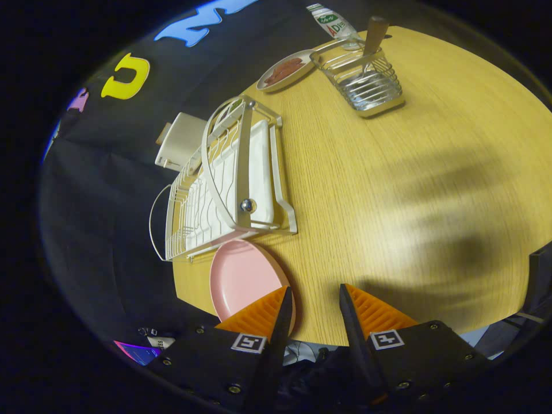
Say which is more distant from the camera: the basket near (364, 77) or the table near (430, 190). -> That would be the basket.
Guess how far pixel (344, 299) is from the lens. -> 10.8cm.
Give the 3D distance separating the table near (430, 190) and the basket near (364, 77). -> Estimated: 17.8cm.
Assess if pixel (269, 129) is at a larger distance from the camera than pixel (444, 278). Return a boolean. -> true
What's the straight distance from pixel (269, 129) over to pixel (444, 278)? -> The distance is about 36.0cm.
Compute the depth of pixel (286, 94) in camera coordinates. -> Looks like 36.3cm.
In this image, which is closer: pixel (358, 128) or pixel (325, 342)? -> Going with pixel (325, 342).
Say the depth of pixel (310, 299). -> 18.5cm or so.
